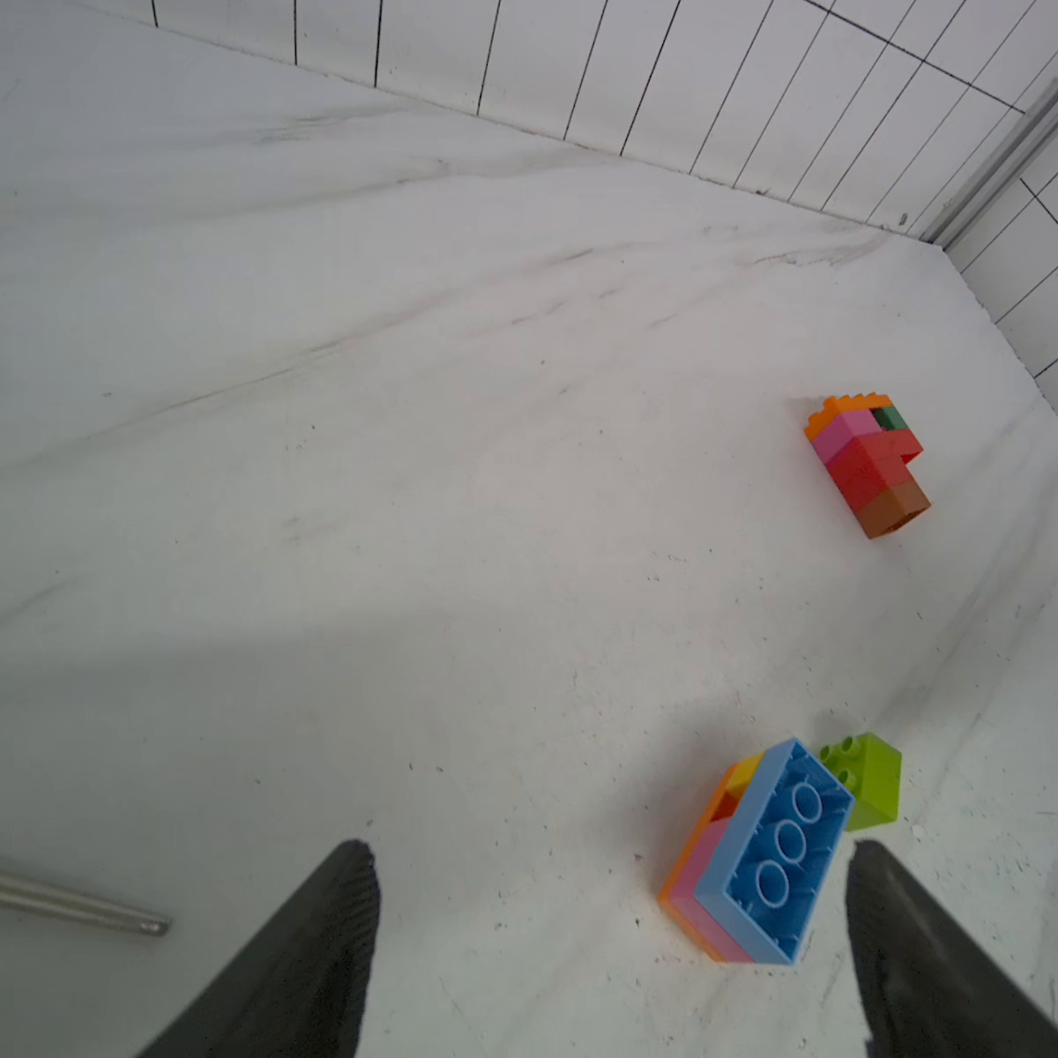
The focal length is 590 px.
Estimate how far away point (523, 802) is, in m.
0.23
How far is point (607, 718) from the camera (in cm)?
25.6
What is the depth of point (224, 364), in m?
0.26
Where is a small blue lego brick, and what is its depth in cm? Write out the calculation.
Pixel: (757, 890)
Endpoints: (736, 942), (826, 767)
Size in pixels = √((826 - 736)² + (942 - 767)²) = 197 px
Real size ≈ 6.8 cm
Distance = focal length × real size / size in pixels = 590 × 6.8 / 197 = 20.4 cm
